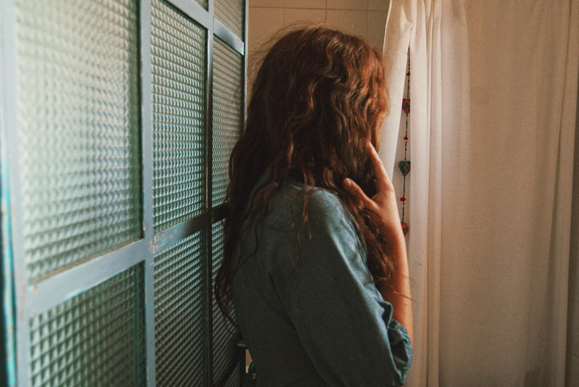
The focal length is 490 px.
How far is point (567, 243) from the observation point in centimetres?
190

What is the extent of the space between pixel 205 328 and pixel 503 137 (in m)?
1.53

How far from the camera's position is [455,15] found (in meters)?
1.95

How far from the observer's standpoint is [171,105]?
30.7 inches

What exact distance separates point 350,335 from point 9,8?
61cm

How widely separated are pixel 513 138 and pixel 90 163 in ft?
6.05

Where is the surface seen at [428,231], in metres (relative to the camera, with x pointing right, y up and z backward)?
(0.57, -0.15, -2.00)

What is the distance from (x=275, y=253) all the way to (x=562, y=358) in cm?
167

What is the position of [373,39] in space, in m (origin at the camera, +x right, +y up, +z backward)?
(0.40, 0.74, -2.32)

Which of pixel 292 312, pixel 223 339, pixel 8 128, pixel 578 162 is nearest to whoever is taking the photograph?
pixel 8 128

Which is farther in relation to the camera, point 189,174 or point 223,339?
point 223,339

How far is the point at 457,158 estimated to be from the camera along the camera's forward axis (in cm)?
199

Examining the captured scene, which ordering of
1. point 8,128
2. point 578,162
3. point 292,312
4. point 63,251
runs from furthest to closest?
point 578,162
point 292,312
point 63,251
point 8,128

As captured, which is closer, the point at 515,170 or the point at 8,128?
the point at 8,128

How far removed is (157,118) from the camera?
730mm

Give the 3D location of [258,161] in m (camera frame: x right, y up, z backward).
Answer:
(-0.06, 0.06, -0.98)

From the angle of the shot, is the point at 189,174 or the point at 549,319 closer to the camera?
the point at 189,174

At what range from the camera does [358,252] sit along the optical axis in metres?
0.78

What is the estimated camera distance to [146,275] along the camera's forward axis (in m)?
0.69

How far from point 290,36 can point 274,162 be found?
0.24 metres

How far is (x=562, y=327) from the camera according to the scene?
6.28 ft

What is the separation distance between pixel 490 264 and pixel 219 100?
4.87ft

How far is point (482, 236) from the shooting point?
203cm
